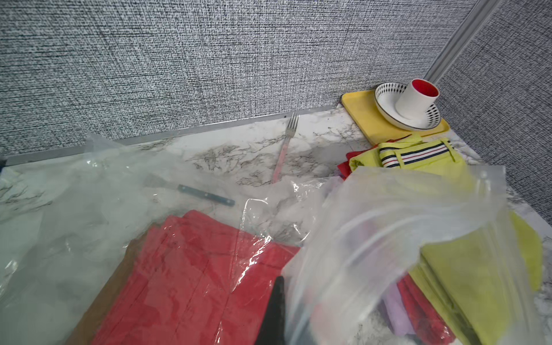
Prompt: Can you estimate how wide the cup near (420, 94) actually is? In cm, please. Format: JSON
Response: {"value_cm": 7.8}

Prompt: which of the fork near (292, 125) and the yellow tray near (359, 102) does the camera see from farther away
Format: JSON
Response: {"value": "yellow tray"}

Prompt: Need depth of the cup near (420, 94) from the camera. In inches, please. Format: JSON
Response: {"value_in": 20.4}

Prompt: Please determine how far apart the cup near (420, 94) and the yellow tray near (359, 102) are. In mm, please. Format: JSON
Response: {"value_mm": 155}

